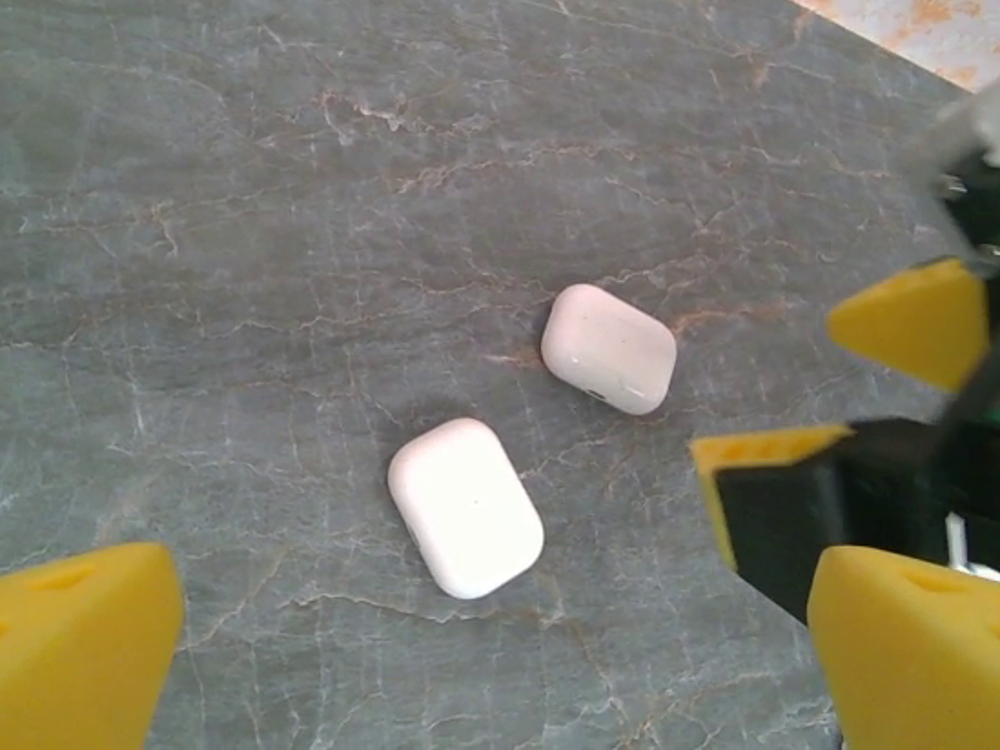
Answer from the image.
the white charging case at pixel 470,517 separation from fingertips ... 16 centimetres
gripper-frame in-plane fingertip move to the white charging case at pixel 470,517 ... left 1 centimetre and down 10 centimetres
